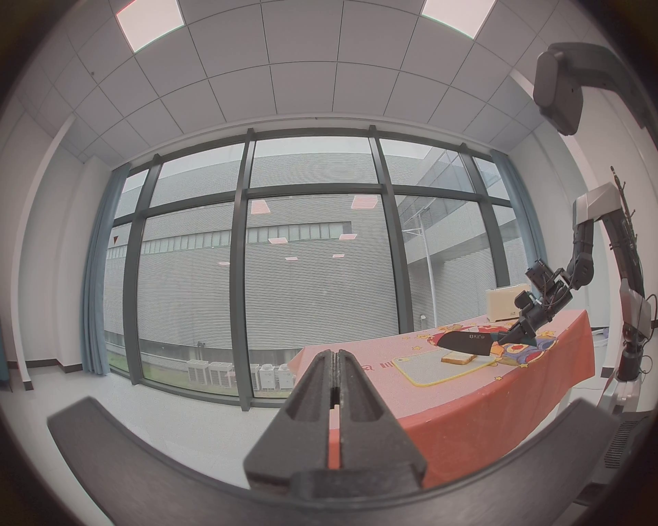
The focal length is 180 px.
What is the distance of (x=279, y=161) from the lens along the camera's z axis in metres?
1.81

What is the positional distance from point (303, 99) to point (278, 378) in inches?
109.85

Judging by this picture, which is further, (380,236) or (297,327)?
(380,236)

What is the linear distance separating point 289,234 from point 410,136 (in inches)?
78.97

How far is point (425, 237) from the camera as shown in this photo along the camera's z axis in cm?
171.4

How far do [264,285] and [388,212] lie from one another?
138.2 cm

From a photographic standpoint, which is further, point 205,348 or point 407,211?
point 407,211

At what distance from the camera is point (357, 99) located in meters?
1.49

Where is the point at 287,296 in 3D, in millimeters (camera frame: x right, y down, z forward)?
(-365, 299, 1570)

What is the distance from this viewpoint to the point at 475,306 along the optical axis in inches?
64.02

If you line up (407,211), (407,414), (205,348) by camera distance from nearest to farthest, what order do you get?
(407,414) < (205,348) < (407,211)

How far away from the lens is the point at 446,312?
1591 mm

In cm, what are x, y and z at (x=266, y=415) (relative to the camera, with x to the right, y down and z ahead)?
(-51.1, 126.0, 114.7)

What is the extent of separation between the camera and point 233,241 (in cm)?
147.8

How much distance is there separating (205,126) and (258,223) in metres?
1.47

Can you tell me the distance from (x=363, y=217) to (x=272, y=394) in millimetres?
1928

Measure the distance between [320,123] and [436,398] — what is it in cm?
244.3

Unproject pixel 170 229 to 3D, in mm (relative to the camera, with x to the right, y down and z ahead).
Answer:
(-1765, -371, 1577)

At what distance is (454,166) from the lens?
1943 millimetres

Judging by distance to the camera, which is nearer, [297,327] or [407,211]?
[297,327]

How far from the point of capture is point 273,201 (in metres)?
1.72

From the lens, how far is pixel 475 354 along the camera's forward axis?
0.36 meters

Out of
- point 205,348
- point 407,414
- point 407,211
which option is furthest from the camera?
point 407,211
